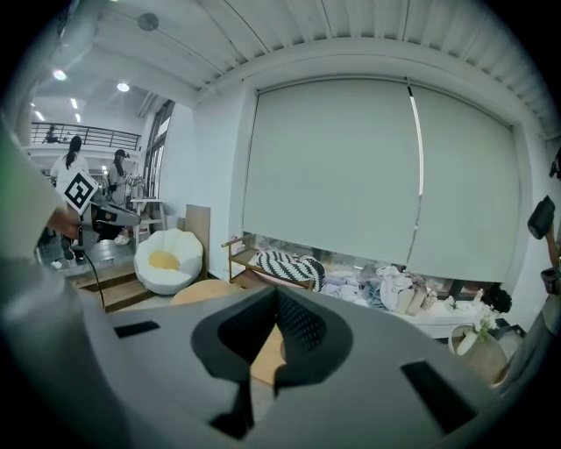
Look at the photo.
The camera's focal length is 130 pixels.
How far away from the viewer does the surface at x=286, y=185 sit? Use a full sentence.

From the viewpoint of this photo, the surface at x=286, y=185 is 129 cm away.

Where along the depth axis is the surface at x=246, y=218, counting from the camera? Use a full sentence.

The surface at x=246, y=218 appears at a camera distance of 154 cm.

How far off is the surface at x=237, y=217 from whoever took this picture? Use a full sentence.

The depth at the surface at x=237, y=217 is 150 cm.

